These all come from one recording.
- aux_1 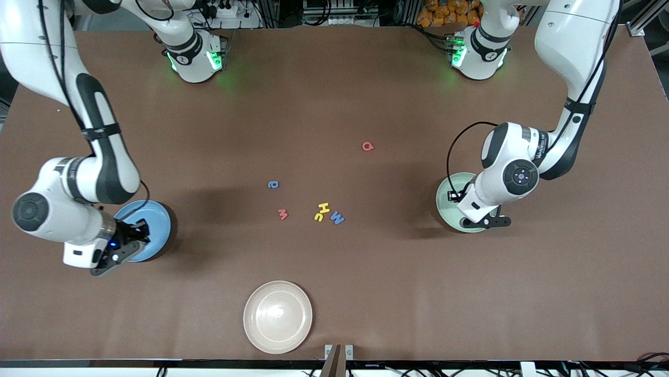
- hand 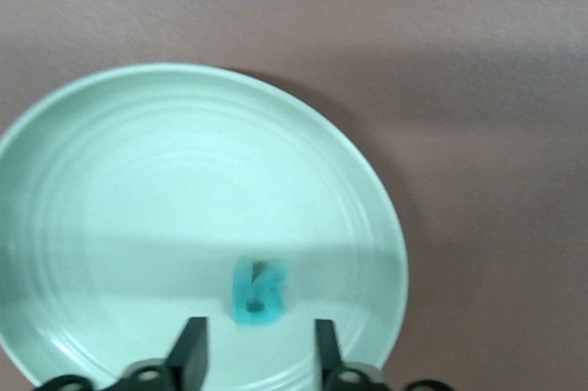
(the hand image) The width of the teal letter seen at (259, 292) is 2.8 centimetres.
